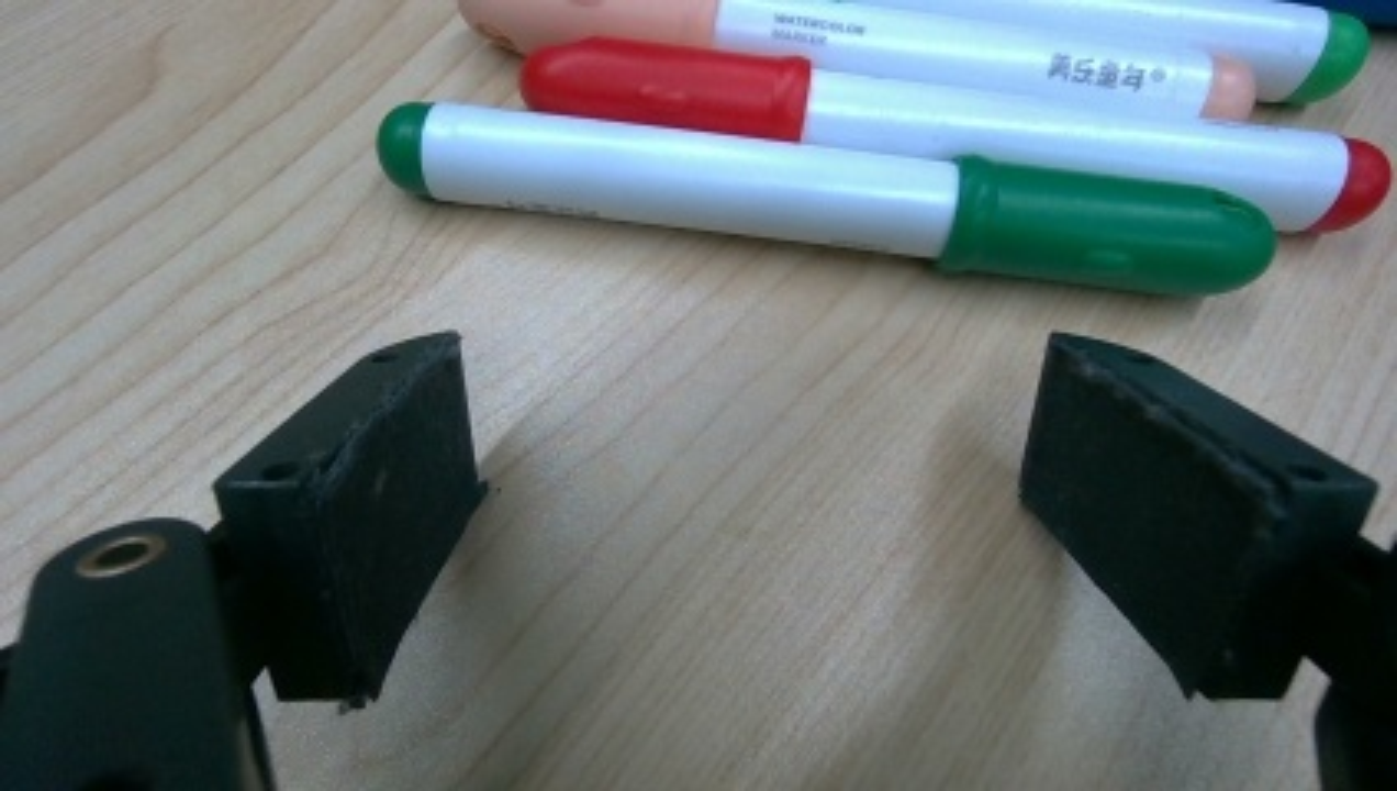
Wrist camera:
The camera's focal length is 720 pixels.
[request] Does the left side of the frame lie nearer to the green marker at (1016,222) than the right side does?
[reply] no
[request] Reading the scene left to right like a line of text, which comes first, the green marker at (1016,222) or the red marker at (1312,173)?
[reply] the green marker
